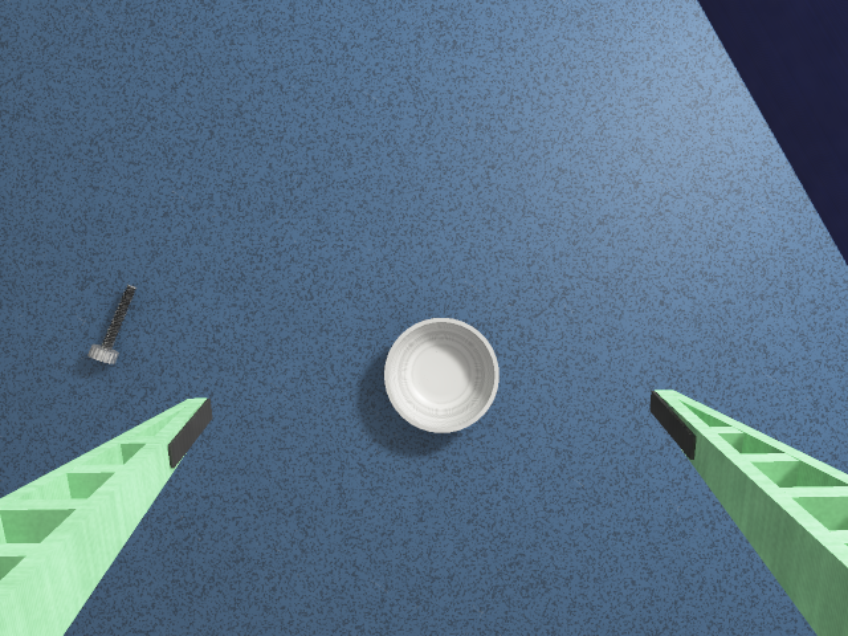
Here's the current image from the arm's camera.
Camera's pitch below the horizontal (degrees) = 87
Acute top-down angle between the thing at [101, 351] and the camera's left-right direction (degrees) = 68
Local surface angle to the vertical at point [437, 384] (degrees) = 90
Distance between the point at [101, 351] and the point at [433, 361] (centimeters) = 24
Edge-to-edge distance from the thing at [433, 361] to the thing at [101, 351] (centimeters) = 19
